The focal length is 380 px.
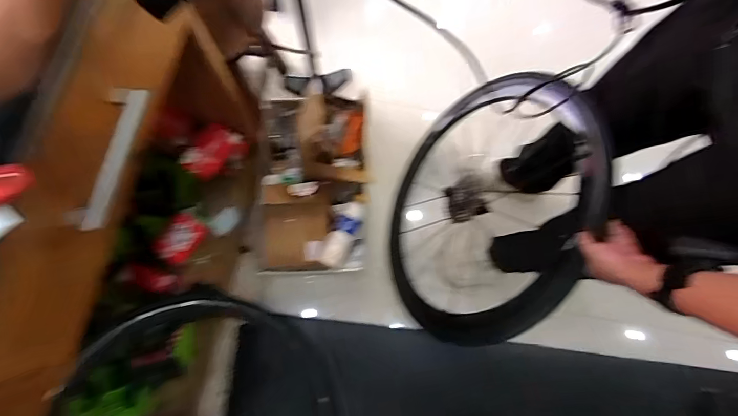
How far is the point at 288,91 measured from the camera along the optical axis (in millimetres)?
1342

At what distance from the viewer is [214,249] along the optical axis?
1070 mm

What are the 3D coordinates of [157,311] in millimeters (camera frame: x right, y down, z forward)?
(-516, 251, 929)

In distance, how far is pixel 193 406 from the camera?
1.00 meters

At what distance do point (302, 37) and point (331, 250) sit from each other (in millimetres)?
877

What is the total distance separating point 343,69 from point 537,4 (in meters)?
0.72

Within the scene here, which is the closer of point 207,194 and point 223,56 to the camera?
point 223,56

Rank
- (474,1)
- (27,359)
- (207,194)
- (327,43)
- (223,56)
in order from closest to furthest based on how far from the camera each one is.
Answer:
(27,359) → (474,1) → (223,56) → (207,194) → (327,43)

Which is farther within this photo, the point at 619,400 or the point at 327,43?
the point at 327,43

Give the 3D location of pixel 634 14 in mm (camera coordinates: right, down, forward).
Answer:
(409, -299, 587)

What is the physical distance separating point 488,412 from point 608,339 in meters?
0.42

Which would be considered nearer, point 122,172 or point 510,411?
point 122,172

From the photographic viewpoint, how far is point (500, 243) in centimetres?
107.7

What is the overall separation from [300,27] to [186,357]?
117.7cm

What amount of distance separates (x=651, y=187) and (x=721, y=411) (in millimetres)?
1021

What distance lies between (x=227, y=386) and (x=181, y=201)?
535 mm

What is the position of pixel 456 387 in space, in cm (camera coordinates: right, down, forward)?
(28.0, 57.2, 121.5)

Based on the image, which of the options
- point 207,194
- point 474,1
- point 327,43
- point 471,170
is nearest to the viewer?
point 474,1

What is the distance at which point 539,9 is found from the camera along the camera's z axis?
780 mm

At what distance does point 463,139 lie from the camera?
1.10 metres

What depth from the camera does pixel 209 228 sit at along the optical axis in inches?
40.57

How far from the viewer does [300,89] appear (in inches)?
52.55

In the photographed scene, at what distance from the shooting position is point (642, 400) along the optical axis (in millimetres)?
1144
